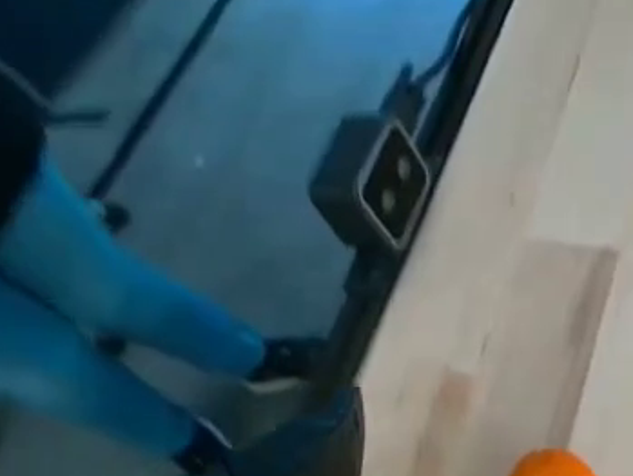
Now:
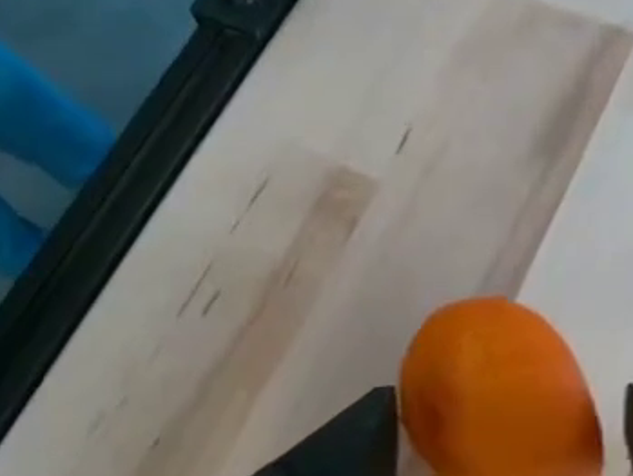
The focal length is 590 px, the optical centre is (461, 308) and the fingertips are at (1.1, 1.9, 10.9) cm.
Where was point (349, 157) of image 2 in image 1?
[452, 364]
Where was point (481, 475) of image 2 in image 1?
out of view
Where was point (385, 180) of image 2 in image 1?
[477, 374]
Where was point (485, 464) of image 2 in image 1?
out of view
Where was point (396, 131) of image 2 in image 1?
[479, 341]
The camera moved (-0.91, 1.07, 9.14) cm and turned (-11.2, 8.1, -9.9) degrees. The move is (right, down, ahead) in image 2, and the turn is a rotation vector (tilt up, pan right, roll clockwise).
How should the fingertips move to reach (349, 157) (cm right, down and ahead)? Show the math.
In image 1: (452, 364)
Lens distortion: small
With the camera's turn undone = (452, 364) rotated by (11.2, -8.1, 9.9) degrees = (368, 239)
Shift in y = 239 − 157 = 82 px
Pixels from centre = 239 − 308 = -69 px
Depth = (focal length × move down − pixels from centre × move ahead) / shift = (590 × 1.07 − (-69) × 9.14) / 82 = (631.3 − (-630.66)) / 82 = 1261.96 / 82 = 15.4 cm
Right of the camera = (x − centre x) × depth / focal length = (349 − 461) × 15.4 / 590 = -2.9 cm
Down from the camera = (y − centre y) × depth / focal length = (157 − 308) × 15.4 / 590 = -3.9 cm
From the fingertips = (right, down, depth) − fingertips = (-2.9, -3.9, 15.4) − (1.1, 1.9, 10.9) = (-4.0, -5.8, 4.5) cm
Is that point where the fingertips would close? no
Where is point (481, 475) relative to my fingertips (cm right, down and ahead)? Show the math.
In image 1: out of view, so can't triangulate
Depth ≈ 9.9 cm
Right of the camera = (x − centre x) × depth / focal length = (481 − 461) × 9.9 / 590 = 0.3 cm
Down from the camera = (y − centre y) × depth / focal length = (475 − 308) × 9.9 / 590 = 2.8 cm
From the fingertips = (right, down, depth) − fingertips = (0.3, 2.8, 9.9) − (1.1, 1.9, 10.9) = (-0.8, 0.9, -1.0) cm
Is that point where the fingertips would close? yes
